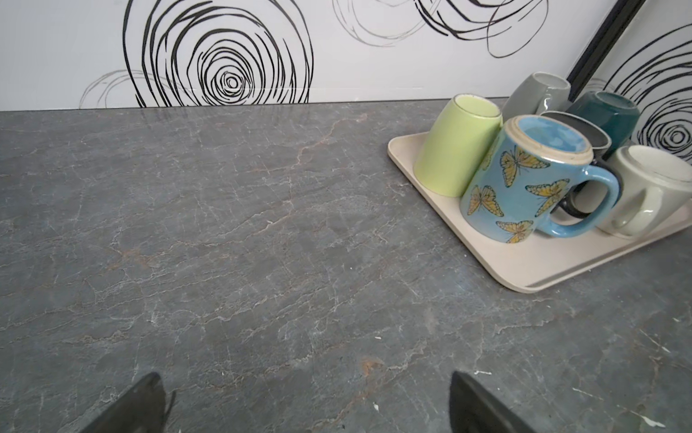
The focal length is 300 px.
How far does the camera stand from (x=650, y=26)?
2.151ft

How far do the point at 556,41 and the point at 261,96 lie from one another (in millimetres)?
623

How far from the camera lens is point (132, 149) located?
0.39m

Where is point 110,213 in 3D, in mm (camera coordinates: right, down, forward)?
(-268, -3, 314)

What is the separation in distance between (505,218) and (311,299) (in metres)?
0.24

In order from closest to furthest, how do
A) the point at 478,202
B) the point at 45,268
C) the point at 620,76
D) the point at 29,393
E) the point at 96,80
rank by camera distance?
the point at 29,393
the point at 45,268
the point at 478,202
the point at 96,80
the point at 620,76

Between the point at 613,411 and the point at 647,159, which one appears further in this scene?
the point at 647,159

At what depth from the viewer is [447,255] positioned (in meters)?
0.37

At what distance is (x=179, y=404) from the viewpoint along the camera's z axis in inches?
8.57

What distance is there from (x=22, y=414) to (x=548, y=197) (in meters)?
0.49

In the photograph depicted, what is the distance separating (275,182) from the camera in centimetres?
39.7

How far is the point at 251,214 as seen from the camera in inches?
13.90

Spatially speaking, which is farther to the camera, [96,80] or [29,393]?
[96,80]

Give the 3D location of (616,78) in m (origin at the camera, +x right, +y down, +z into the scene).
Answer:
(0.563, -0.274, 0.713)

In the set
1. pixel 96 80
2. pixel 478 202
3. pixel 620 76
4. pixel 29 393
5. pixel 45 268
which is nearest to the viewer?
pixel 29 393

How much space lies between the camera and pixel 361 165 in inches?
17.84

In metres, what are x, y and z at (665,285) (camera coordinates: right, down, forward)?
(0.359, 0.073, 0.397)

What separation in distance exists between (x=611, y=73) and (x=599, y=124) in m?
0.41

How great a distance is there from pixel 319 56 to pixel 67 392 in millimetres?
553

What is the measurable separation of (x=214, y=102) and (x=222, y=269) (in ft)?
1.20

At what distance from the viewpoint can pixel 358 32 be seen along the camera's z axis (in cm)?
54.9

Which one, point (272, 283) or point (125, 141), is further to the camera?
point (125, 141)

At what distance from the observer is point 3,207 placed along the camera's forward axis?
292 mm
